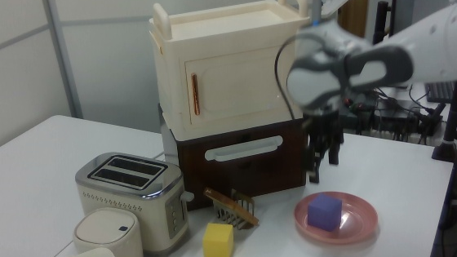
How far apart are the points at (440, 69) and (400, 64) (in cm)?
5.4
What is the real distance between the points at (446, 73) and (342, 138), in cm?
43.9
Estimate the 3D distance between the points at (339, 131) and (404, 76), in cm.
39.8
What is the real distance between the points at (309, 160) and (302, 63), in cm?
25.0
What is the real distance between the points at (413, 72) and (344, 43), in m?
0.211
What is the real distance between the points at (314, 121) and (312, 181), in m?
0.138
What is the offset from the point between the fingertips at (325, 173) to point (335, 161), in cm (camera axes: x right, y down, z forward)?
2.9, -2.9, 1.7
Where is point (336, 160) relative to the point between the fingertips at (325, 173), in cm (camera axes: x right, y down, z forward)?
3.0, -3.0, 1.4
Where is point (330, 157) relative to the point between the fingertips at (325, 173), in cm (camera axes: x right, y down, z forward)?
1.9, -3.6, 2.2
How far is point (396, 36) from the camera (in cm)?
74.6
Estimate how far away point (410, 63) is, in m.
0.725
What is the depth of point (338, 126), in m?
1.061
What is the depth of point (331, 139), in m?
1.093
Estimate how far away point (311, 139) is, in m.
1.073
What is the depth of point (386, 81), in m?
0.756
